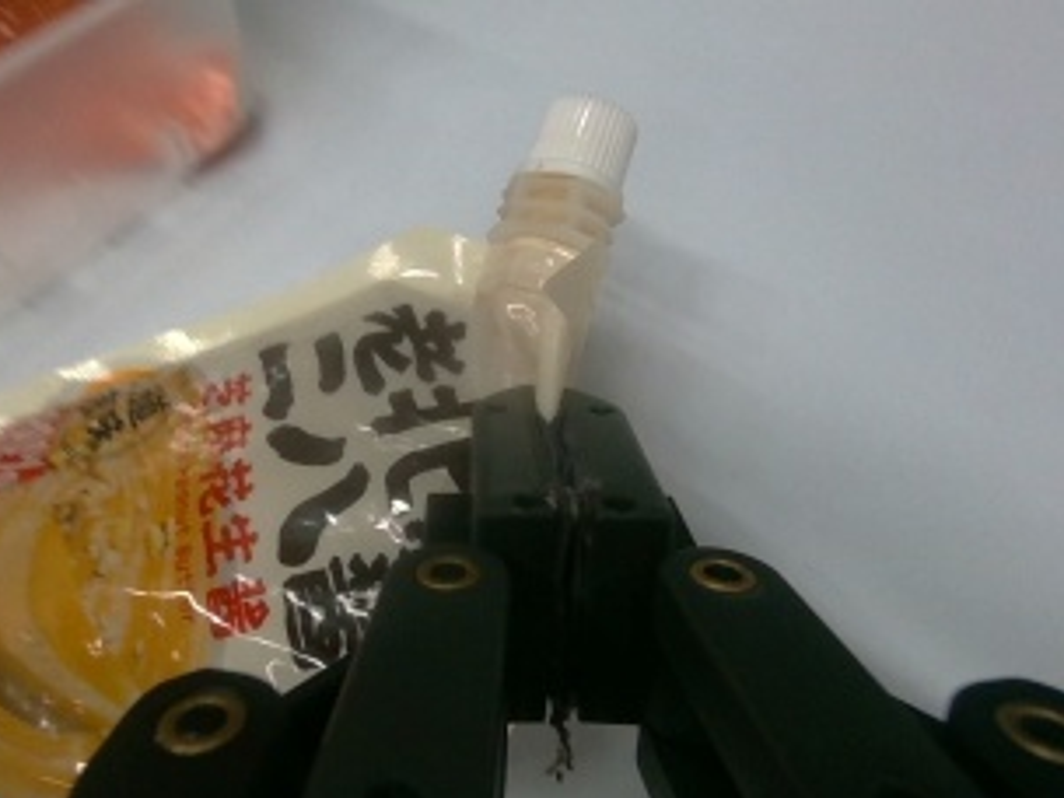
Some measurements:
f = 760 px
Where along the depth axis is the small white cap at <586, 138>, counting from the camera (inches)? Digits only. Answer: 5
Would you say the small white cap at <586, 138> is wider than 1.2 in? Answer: Nope
